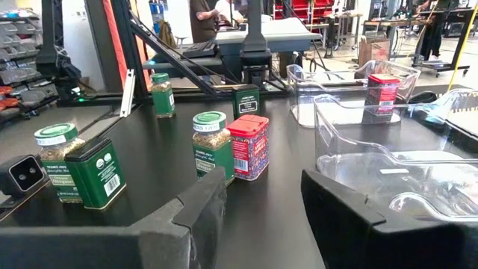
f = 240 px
Operator: left or right to line up w/ the green lid at <57, 134>? Reply in plain English.
Robot: Relative to my fingers, the green lid at <57, 134> is on my left.
Operator: How far back from the lens is the green lid at <57, 134>? Answer in centimeters. Roughly is fine. Reply in plain English.
Robot: The green lid at <57, 134> lies at roughly 31 centimeters from the camera.
Operator: How close are the fingertips to the red-topped container at <248, 128>, distance-wise? Answer in centimeters. Roughly is fine. Reply in plain English.
Robot: The red-topped container at <248, 128> lies roughly 25 centimeters from the fingertips.
